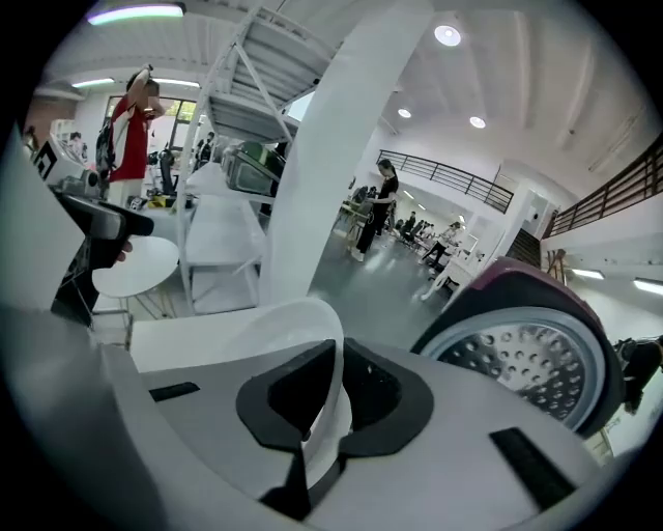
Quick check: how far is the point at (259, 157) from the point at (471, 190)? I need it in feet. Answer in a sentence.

Measured in 3D, the distance from the point at (259, 157) to the point at (471, 190) is 20 ft.

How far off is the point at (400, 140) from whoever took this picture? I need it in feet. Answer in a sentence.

From the viewpoint of this photo, the point at (400, 140) is 17 ft away.

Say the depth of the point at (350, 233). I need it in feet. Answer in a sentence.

The image puts the point at (350, 233) at a depth of 9 ft.

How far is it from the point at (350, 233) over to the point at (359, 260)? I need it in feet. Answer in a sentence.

Measured point to point, the point at (350, 233) and the point at (359, 260) are 2 ft apart.

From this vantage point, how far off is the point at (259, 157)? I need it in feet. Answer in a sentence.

The point at (259, 157) is at a depth of 2 ft.

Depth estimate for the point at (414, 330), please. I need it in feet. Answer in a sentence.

The range from the camera to the point at (414, 330) is 5 ft.

